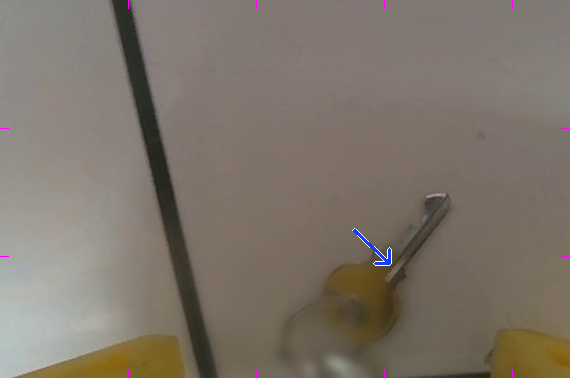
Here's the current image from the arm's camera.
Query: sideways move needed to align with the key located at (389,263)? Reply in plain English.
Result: It's 0.4 inches right.
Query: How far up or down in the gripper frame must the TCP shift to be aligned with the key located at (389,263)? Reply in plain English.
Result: Roughly 0.5 inches up.
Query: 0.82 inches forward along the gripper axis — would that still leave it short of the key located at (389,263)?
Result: No.
